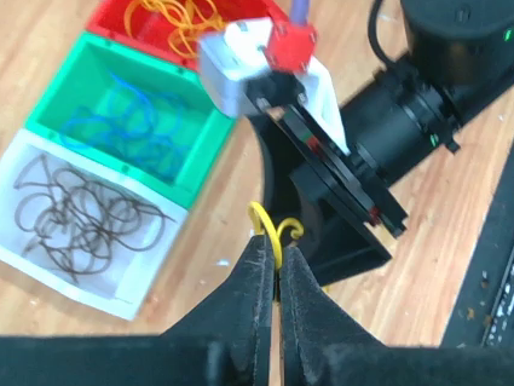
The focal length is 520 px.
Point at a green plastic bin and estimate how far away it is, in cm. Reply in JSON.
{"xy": [125, 109], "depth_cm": 60.0}
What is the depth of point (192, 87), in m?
0.527
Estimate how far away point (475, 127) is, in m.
0.550
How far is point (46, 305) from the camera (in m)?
0.545
